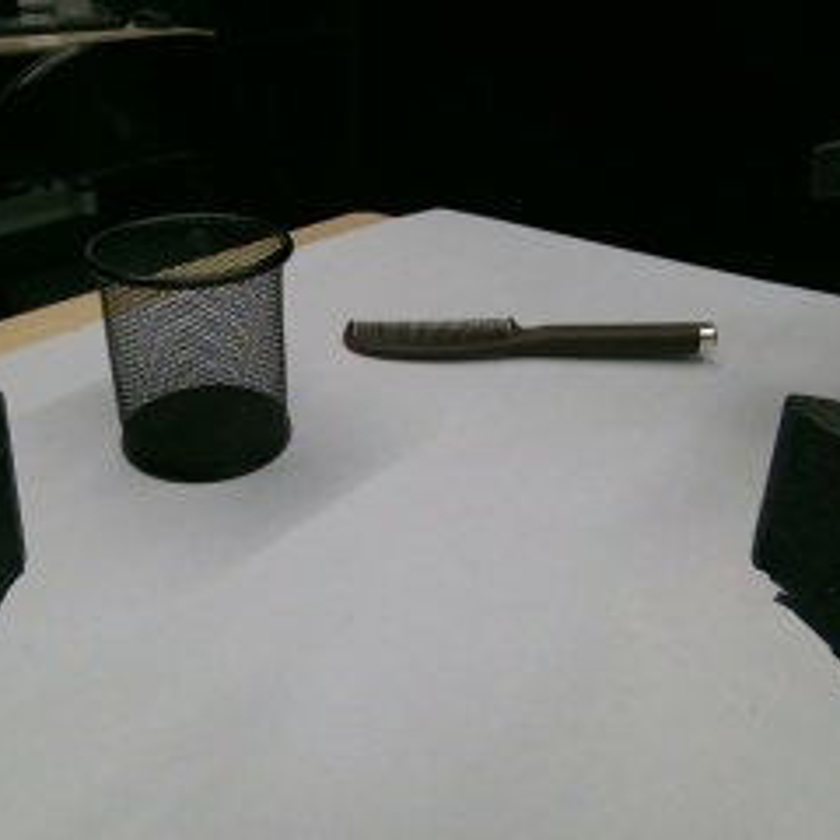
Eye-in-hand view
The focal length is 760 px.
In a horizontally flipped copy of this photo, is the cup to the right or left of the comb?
right

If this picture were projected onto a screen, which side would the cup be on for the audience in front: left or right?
left

